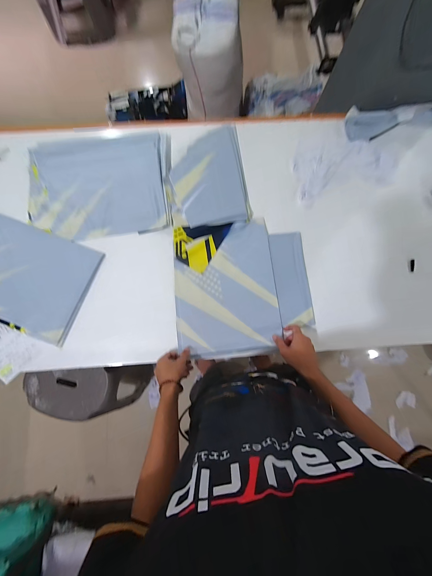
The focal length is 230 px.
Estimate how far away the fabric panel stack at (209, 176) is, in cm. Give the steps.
Endpoints: (209, 130), (226, 224)
True size ≈ 30.0 cm
Apparent size = √((226 - 209)² + (224 - 130)²) = 96 px
Depth = focal length × true size / apparent size = 230 × 30.0 / 96 = 71.9 cm
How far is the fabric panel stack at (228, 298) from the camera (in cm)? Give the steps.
Endpoints: (227, 226), (227, 358)
True size ≈ 39.2 cm
Apparent size = 358 - 226 = 132 px
Depth = focal length × true size / apparent size = 230 × 39.2 / 132 = 68.3 cm
